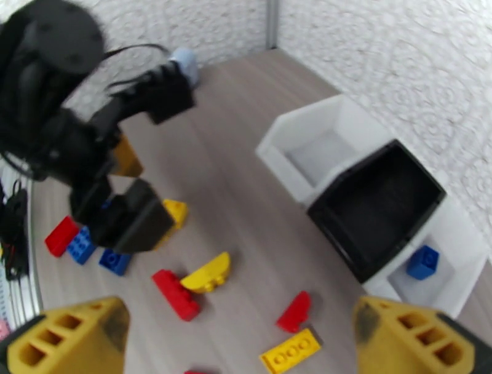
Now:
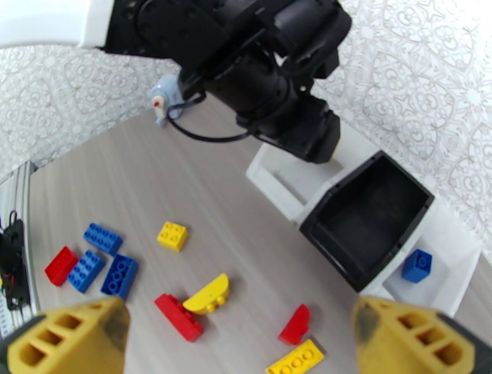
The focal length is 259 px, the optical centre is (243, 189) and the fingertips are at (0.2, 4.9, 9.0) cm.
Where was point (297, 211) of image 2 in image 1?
[306, 194]
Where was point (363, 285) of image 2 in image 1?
[368, 277]
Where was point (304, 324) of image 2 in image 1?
[303, 312]
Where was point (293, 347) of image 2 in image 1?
[290, 335]
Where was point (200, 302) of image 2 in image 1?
[199, 280]
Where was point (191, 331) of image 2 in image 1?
[187, 310]
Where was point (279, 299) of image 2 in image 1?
[280, 284]
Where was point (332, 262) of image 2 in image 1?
[337, 249]
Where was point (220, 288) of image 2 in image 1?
[220, 268]
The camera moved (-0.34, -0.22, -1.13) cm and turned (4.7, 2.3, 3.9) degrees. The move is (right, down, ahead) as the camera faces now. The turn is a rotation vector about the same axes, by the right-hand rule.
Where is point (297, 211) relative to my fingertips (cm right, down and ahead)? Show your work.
In image 1: (306, 194)
Lens distortion: small
With the camera's turn undone = (306, 194) rotated by (-4.7, -2.3, -3.9) degrees = (296, 211)
Shift in x = 296 - 297 = -1 px, too small to triangulate
Depth ~ 34.0 cm
Right of the camera ~ 7.2 cm
Down from the camera ~ 3.0 cm
Offset = (right, down, depth) - fingertips = (7.2, 3.0, 34.0) - (0.2, 4.9, 9.0) = (7.0, -1.9, 25.0) cm
Would the fingertips close on that exact spot? no
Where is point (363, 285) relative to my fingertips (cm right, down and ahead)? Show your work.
In image 1: (368, 277)
Lens distortion: small
With the camera's turn undone = (368, 277) rotated by (-4.7, -2.3, -3.9) degrees = (365, 291)
Shift in y = 291 - 285 = 6 px, too small to triangulate
Depth ~ 27.1 cm
Right of the camera ~ 14.7 cm
Down from the camera ~ 11.8 cm
Offset = (right, down, depth) - fingertips = (14.7, 11.8, 27.1) - (0.2, 4.9, 9.0) = (14.5, 6.9, 18.1) cm
Would the fingertips close on that exact spot? no
